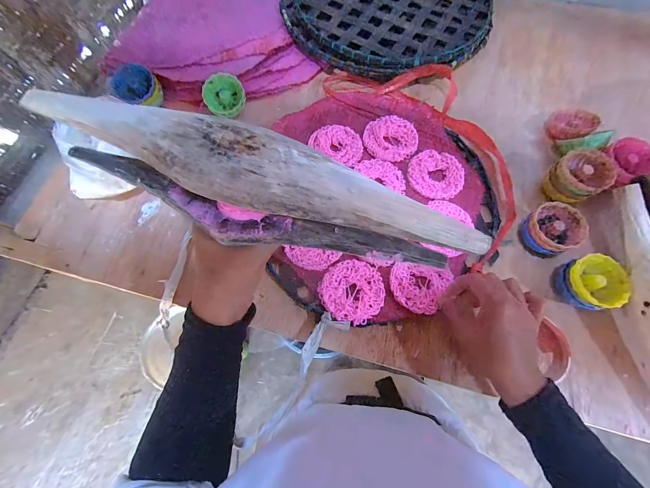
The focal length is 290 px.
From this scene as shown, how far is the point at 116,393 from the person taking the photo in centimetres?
82.8

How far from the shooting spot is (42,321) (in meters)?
0.571

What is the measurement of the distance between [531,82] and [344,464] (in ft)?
2.037

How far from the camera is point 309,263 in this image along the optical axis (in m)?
0.379

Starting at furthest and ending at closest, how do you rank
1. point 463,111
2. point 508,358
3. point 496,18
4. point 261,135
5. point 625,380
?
point 496,18
point 463,111
point 625,380
point 508,358
point 261,135

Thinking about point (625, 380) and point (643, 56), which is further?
point (643, 56)

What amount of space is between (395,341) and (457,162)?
0.896 ft

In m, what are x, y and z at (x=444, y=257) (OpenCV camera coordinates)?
(0.088, 0.010, 0.213)

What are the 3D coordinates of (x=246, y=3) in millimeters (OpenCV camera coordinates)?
(-143, -438, 527)

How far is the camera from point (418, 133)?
0.446 metres

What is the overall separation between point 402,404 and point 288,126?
1.375 feet

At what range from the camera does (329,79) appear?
1.588 feet

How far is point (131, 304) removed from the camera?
0.785 metres

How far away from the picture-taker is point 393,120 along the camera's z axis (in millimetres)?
451

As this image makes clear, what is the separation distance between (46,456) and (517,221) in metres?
1.099

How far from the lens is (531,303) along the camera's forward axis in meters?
0.315

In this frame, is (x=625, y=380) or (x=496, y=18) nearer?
(x=625, y=380)

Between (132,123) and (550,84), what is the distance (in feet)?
2.048

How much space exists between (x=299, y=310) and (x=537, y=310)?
267mm

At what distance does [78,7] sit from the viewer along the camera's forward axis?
0.589 meters

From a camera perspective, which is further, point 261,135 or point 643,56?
point 643,56

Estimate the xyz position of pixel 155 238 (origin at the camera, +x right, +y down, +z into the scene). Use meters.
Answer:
(-0.230, -0.008, 0.392)

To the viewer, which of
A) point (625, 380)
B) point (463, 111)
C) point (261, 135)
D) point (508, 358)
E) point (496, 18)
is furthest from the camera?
point (496, 18)
